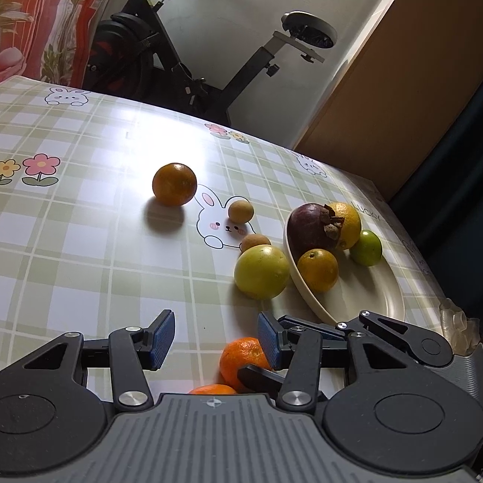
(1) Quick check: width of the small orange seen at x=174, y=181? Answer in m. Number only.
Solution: 0.042
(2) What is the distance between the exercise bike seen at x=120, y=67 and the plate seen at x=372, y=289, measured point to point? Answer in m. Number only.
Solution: 1.166
